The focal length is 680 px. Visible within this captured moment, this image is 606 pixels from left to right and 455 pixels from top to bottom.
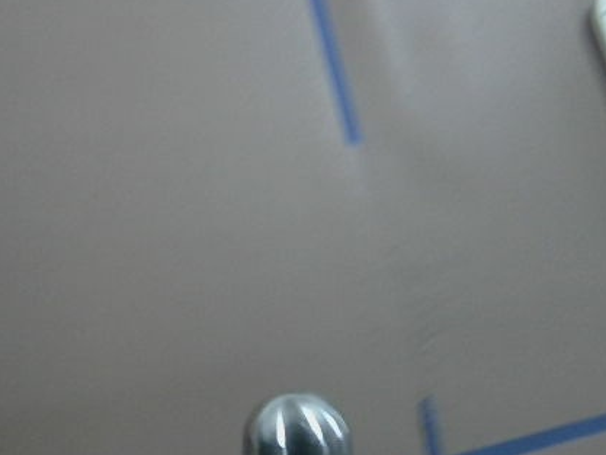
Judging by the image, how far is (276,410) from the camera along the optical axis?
158 millimetres

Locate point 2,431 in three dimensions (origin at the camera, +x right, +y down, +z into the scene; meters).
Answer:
(-0.159, 0.108, 0.348)

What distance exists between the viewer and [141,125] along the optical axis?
1.380 ft

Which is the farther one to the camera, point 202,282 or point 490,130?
point 490,130

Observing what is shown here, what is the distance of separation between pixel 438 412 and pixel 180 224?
7.50 inches

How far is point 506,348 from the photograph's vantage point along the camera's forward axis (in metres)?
0.436

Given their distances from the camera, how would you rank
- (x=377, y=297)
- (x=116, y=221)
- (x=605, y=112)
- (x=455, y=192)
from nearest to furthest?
(x=116, y=221) < (x=377, y=297) < (x=455, y=192) < (x=605, y=112)

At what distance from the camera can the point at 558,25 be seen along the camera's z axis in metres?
0.529

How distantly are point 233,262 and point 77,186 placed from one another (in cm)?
10.4

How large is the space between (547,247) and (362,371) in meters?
0.157

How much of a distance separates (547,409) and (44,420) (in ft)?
0.977

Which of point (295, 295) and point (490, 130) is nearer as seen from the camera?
point (295, 295)

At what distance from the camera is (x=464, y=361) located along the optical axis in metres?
0.426

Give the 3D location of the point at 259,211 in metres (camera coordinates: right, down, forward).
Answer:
(-0.027, -0.010, 0.423)

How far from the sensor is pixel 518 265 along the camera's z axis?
456mm

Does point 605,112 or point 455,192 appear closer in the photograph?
point 455,192

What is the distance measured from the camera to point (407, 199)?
45.1 centimetres

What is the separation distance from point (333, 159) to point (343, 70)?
0.068m

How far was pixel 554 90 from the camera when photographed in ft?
1.668

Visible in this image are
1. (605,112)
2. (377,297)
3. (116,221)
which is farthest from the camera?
(605,112)

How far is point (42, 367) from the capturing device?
1.193 feet

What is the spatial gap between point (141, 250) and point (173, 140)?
75mm

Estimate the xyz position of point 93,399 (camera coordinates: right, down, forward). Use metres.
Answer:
(-0.115, 0.094, 0.365)
